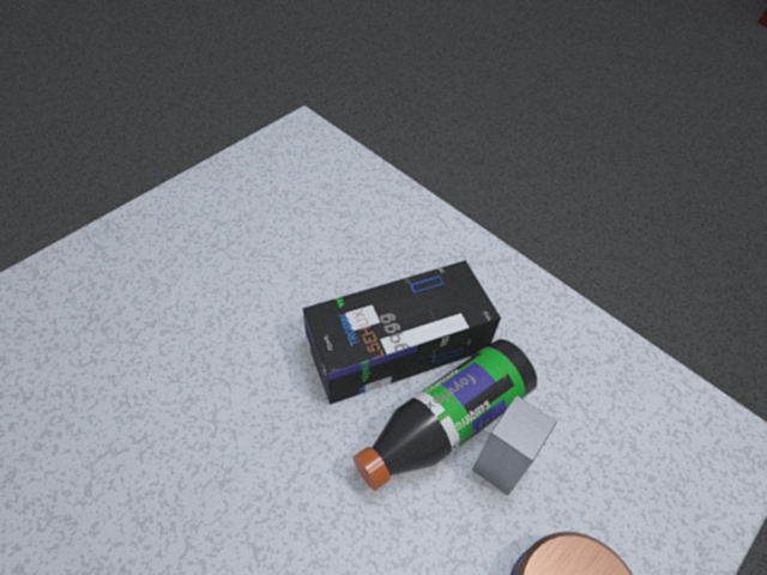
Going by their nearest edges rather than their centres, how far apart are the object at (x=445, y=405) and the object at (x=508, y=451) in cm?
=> 0.5
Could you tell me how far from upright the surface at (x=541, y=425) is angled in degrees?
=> 90
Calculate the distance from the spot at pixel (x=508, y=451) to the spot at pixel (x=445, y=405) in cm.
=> 5.9
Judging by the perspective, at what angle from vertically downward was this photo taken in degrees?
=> 36
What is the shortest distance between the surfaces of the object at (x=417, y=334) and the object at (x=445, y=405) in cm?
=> 0.7
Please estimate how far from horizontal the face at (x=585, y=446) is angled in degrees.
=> 0
